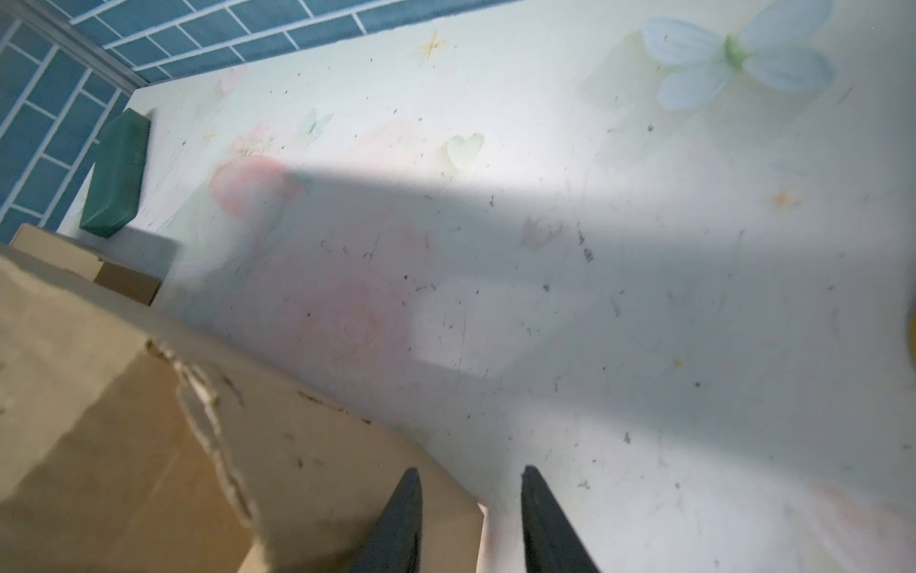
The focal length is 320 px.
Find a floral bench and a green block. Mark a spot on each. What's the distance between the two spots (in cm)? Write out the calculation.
Floral bench: pixel (644, 297), depth: about 18.9 cm
Green block: pixel (116, 173), depth: about 44.6 cm
Offset across the image: about 60.8 cm
Depth offset = 44.6 - 18.9 = 25.7 cm
Total distance = sqrt(offset across the image^2 + depth offset^2) = sqrt(60.8^2 + 25.7^2) = 66.0 cm
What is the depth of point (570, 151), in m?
0.234
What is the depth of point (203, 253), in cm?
36.2
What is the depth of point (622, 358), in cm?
18.3
